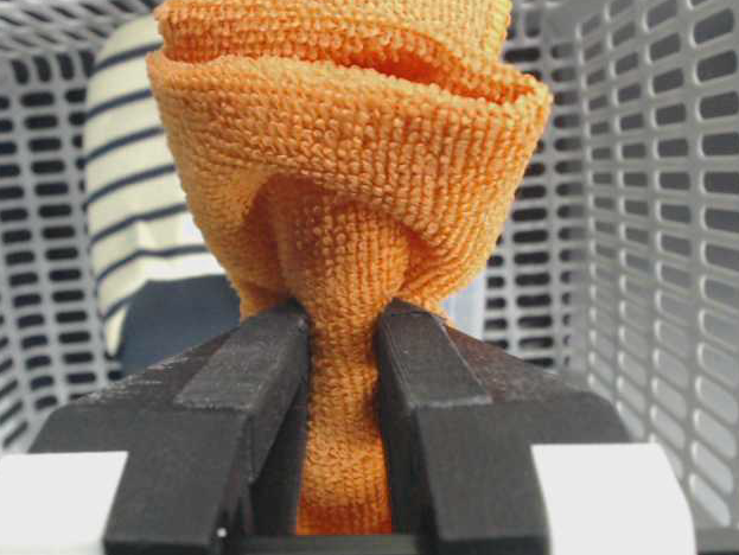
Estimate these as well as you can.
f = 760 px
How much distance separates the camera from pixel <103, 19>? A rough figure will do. approximately 38 centimeters
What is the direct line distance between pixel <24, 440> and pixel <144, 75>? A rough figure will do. approximately 24 centimeters
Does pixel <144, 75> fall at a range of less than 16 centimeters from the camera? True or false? false
